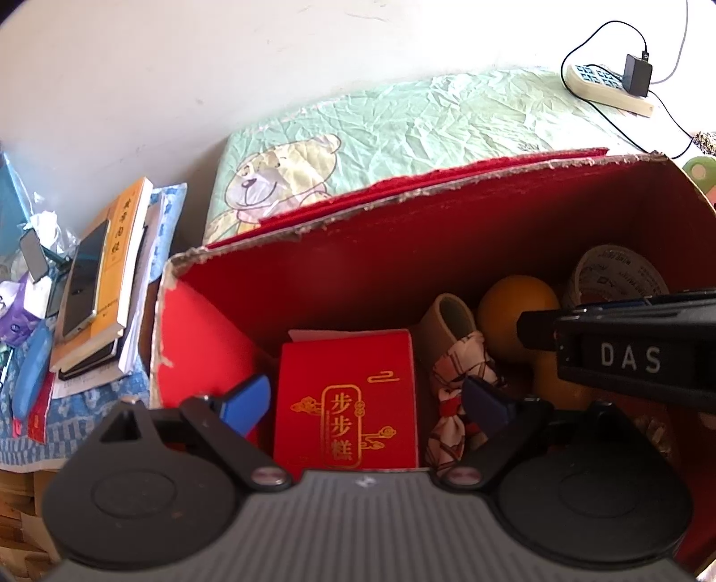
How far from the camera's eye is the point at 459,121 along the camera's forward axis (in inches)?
14.81

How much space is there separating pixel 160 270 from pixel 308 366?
0.288 metres

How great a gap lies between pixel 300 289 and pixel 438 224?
7.8 cm

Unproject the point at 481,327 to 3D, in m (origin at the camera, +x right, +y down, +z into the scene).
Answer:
(0.069, 0.019, 0.192)

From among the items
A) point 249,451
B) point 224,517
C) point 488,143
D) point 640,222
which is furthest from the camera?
point 488,143

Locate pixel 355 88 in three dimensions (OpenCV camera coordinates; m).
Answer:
(-0.020, -0.330, 0.454)

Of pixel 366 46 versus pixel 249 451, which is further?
pixel 366 46

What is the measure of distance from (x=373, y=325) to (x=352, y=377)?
0.046m

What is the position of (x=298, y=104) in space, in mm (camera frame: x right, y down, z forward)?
(-110, -304, 456)

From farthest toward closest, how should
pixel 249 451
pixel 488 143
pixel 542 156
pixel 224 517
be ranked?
pixel 488 143
pixel 542 156
pixel 249 451
pixel 224 517

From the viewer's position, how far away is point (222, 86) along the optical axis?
0.386 m

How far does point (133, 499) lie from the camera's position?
0.042m

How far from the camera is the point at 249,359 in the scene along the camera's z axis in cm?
19.5

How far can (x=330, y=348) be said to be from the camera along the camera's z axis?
0.192m

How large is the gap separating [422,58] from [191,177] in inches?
17.35

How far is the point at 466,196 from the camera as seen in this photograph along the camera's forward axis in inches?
5.56

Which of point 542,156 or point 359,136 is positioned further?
point 359,136

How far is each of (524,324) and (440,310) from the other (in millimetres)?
54

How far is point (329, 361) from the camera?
0.618 ft

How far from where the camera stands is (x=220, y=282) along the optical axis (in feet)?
0.505

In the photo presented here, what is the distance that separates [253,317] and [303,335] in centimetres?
3.4

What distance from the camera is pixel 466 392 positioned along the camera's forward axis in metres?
0.127

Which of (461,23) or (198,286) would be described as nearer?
(198,286)
